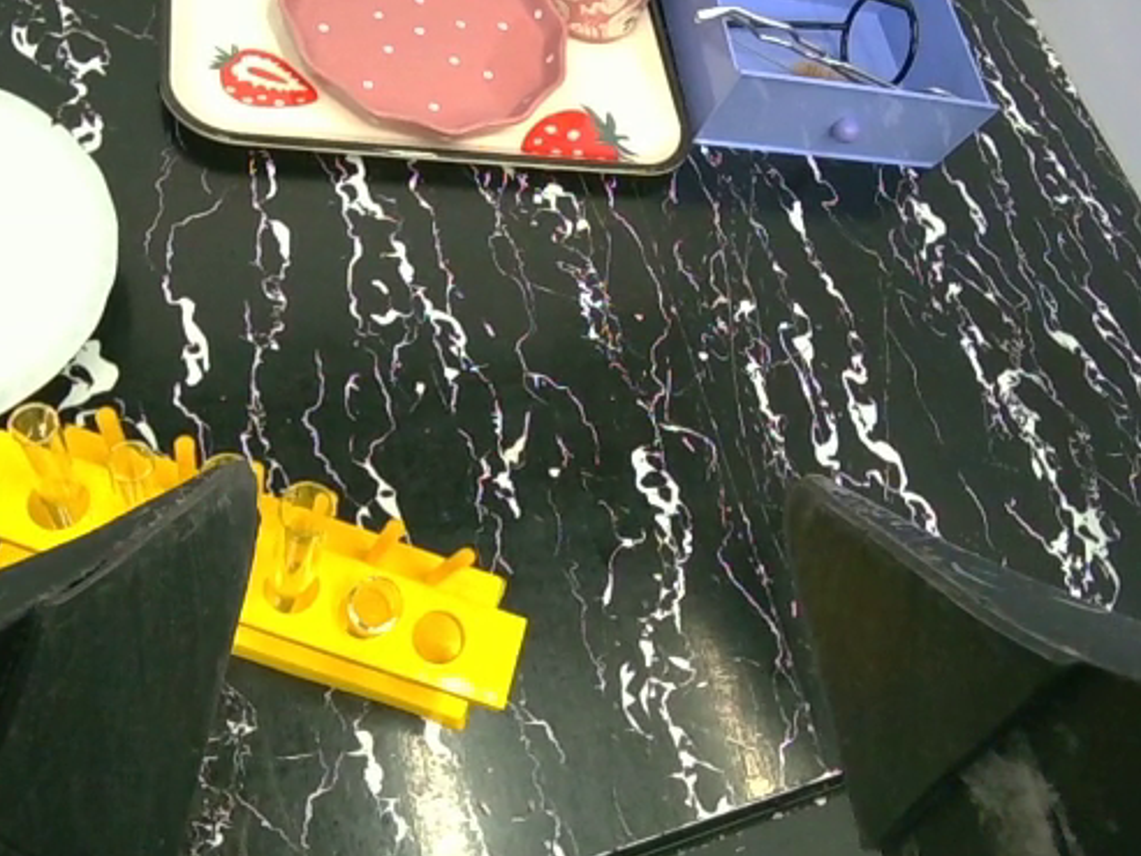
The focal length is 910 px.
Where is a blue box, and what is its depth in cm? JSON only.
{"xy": [748, 102], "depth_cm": 63.1}
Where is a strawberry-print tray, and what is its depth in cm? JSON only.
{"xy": [239, 86], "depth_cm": 55.8}
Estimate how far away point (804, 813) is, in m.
0.48
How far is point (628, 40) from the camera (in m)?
0.68
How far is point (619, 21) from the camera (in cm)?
65.5
